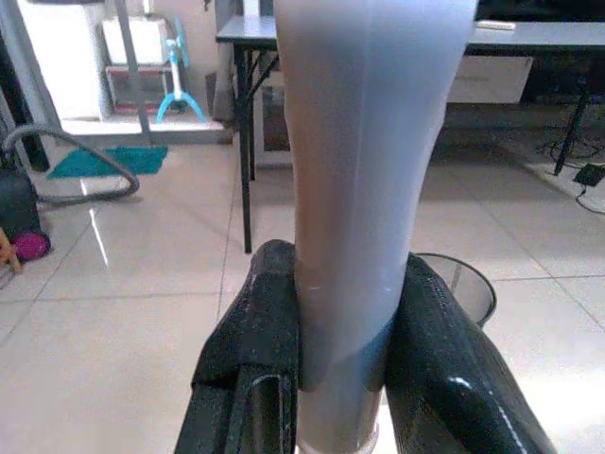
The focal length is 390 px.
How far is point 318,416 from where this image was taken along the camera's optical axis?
80 millimetres

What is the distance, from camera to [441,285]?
0.250 ft

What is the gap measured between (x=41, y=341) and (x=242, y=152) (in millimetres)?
689

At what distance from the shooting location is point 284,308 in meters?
0.067

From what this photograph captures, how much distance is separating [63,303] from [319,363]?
1.175 metres

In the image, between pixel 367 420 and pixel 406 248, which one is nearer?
pixel 406 248

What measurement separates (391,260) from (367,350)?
0.019 metres

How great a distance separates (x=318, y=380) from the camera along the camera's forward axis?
2.92 inches

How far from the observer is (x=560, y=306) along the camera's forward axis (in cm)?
105.9

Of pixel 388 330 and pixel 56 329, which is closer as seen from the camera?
pixel 388 330

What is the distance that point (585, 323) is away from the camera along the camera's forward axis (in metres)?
1.011

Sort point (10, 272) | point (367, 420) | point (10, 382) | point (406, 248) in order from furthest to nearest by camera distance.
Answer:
point (10, 272) > point (10, 382) > point (367, 420) > point (406, 248)

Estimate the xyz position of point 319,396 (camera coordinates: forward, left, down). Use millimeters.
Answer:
(76, -3, 34)

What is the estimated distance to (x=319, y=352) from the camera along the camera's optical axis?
0.070 meters

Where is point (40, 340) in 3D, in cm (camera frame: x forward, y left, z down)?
(92.7, 64.8, 27.7)

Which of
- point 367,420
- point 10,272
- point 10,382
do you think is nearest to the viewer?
point 367,420

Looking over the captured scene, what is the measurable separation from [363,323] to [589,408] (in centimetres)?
103.4

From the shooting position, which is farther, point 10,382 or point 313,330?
point 10,382

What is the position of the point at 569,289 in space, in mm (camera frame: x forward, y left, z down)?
(1121, -779, 184)

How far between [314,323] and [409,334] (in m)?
0.017

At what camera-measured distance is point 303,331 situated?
2.79 inches

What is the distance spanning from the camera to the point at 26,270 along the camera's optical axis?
1.132 metres
